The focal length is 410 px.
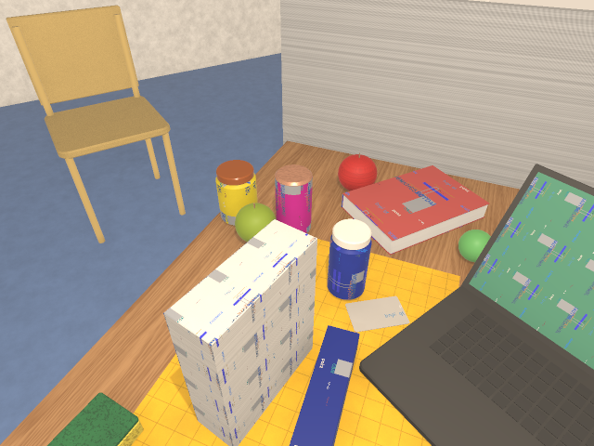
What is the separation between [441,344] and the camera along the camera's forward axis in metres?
0.57

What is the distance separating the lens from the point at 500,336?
1.896 feet

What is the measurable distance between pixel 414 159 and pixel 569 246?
0.45 meters

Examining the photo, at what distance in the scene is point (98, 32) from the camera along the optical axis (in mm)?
1730

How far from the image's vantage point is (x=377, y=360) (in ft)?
1.80

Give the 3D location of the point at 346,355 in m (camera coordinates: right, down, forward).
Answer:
(0.064, 0.169, 0.522)

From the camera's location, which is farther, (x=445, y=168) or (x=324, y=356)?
(x=445, y=168)

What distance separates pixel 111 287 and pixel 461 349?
1438 mm

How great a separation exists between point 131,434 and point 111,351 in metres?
0.14

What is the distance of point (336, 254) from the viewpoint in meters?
0.59

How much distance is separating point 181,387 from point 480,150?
742 millimetres

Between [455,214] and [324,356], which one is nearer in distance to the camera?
[324,356]

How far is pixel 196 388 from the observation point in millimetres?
430

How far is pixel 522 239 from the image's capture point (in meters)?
0.59

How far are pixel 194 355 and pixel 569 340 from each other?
493mm

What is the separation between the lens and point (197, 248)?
738mm

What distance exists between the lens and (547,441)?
0.47 metres

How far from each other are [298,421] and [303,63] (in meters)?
0.74

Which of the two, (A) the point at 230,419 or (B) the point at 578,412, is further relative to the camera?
(B) the point at 578,412

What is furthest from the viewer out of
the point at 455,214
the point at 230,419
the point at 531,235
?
the point at 455,214

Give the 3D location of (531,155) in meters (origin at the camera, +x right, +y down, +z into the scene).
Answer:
(0.482, -0.139, 0.839)

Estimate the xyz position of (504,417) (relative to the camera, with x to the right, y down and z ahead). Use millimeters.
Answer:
(249, 233, 489)

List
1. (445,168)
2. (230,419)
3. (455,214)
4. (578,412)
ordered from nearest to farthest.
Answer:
(230,419)
(578,412)
(455,214)
(445,168)
